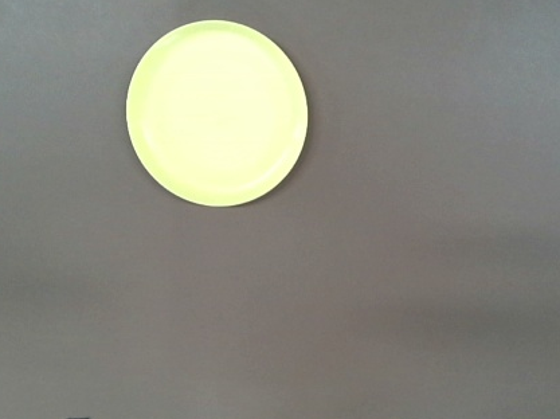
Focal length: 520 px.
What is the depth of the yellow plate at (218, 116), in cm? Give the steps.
True size ≈ 18.5 cm
Edge pixels: (216, 20), (216, 204)
Apparent size = 204 - 20 = 184 px
Distance = focal length * true size / apparent size = 520 * 18.5 / 184 = 52.3 cm
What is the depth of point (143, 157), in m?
0.541
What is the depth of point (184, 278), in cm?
59.3
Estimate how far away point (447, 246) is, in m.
0.576
